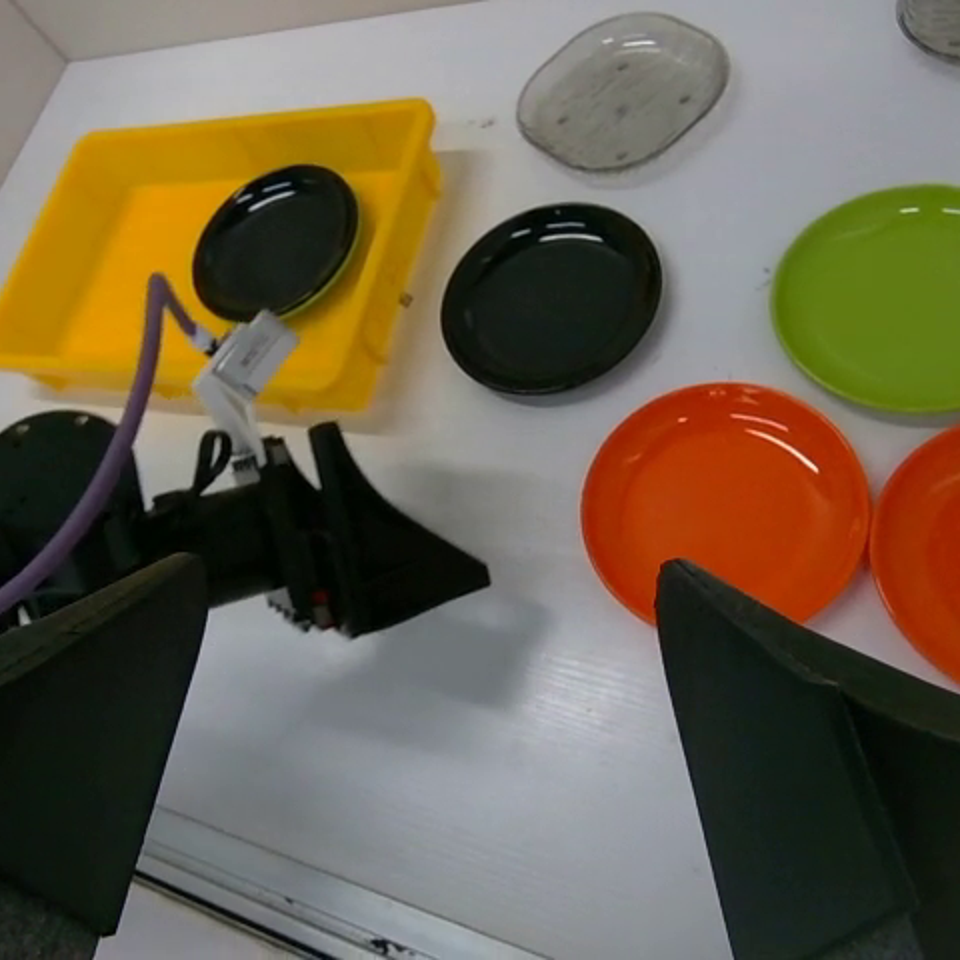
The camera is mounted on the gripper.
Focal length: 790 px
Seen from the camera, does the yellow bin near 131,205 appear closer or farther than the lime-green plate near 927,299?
Farther
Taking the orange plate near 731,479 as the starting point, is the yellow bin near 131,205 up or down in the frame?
Up
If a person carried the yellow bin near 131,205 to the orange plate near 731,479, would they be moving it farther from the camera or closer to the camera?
Closer
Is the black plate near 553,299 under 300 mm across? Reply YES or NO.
YES
